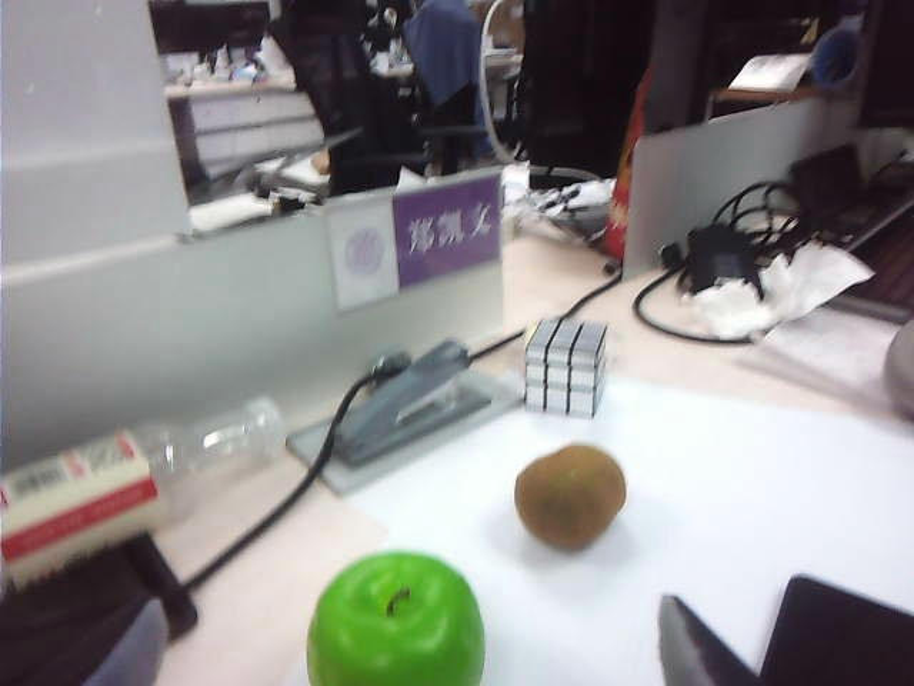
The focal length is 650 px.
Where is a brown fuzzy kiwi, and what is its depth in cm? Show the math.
Location: (569, 492)
Endpoints: (532, 532), (608, 456)
Apparent span = sqrt((608 - 532)**2 + (532 - 456)**2) = 107 px
Physical span ~ 6.5 cm
Distance = focal length * physical span / apparent span = 650 * 6.5 / 107 = 39.5 cm
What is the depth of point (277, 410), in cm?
47.7
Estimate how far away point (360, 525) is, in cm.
42.5
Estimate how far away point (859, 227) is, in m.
0.934
